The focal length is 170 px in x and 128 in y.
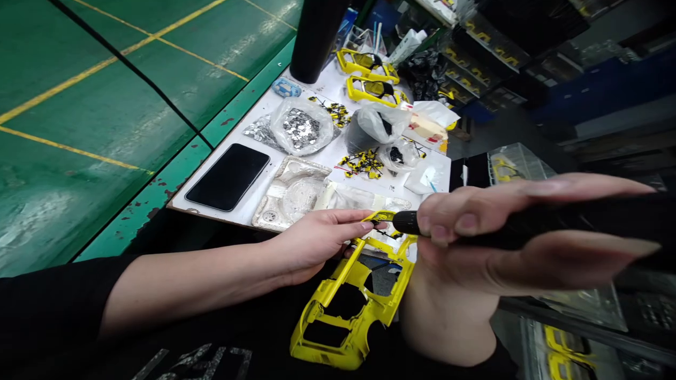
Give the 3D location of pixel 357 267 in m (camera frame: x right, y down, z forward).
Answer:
(0.028, 0.158, 0.261)

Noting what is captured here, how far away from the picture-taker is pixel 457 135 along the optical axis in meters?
2.196

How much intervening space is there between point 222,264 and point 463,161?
3.356 feet

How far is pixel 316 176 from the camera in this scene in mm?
315

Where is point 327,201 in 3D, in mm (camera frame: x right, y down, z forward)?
(-24, 31, 340)

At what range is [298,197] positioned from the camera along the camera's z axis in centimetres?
28.7

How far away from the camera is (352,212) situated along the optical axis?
0.799 feet

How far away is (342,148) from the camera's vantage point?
424mm

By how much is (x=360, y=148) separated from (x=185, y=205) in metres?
0.387

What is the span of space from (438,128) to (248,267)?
624 mm

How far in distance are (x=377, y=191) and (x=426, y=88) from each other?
536 mm

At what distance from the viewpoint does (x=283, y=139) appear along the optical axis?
0.332 meters

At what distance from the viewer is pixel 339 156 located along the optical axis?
41.2 centimetres

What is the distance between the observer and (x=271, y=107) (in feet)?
1.201

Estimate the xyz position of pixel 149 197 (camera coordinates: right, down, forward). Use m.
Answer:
(-0.299, 0.015, 0.235)

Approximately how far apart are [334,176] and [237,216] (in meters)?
0.224

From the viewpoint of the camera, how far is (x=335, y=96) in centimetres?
49.3

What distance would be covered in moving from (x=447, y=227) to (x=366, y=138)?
13.61 inches
